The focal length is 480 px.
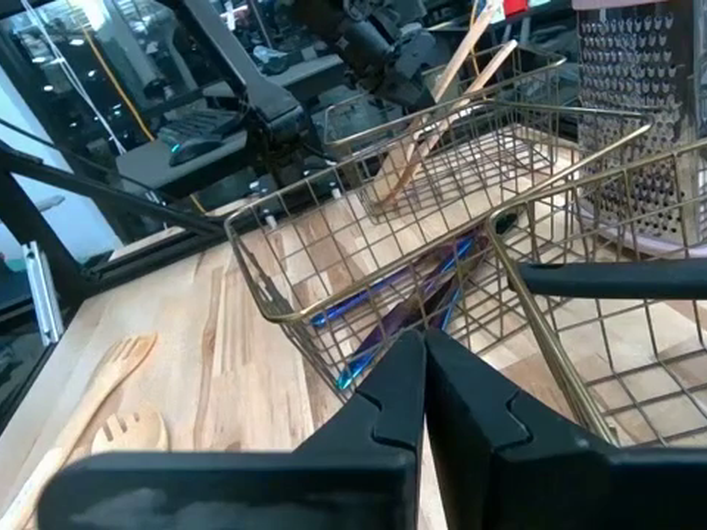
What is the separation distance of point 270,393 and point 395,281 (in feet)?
0.524

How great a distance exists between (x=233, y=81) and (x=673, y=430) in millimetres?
637

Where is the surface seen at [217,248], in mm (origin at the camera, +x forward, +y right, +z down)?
(737, -206, -26)

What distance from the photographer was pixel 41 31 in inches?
126.73

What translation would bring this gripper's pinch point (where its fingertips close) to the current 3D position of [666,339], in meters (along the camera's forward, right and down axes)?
(0.189, 0.188, 0.030)

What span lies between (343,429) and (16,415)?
23.33 inches

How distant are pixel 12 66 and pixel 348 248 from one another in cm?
369.1

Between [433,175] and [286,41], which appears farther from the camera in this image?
[286,41]

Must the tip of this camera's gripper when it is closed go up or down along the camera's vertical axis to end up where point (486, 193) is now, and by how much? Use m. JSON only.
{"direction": "up", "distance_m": 0.105}

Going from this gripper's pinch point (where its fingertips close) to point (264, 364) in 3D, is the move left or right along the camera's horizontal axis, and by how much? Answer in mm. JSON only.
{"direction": "left", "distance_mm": 98}

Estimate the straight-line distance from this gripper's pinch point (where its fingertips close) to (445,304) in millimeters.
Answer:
304

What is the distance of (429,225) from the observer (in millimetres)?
553

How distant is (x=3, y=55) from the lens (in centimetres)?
320.1

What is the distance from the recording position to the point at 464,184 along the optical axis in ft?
2.021

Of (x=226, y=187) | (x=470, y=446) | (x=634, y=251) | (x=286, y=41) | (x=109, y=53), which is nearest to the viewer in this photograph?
(x=470, y=446)

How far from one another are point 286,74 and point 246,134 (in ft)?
1.860

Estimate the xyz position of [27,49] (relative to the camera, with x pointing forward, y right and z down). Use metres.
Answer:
(3.229, -2.135, -1.414)

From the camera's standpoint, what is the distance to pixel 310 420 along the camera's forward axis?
35.7 cm

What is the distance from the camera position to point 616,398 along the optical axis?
0.276 m

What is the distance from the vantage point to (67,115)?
11.217 ft

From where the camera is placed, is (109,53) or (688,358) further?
(109,53)

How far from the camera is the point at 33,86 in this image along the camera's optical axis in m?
3.301

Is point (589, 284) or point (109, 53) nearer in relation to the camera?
point (589, 284)

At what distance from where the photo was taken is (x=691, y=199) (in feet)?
1.004

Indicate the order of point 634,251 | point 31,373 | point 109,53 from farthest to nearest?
point 109,53, point 31,373, point 634,251

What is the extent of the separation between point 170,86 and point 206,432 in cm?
370.6

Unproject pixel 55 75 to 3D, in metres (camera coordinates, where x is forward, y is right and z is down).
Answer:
(3.319, -2.012, -1.280)
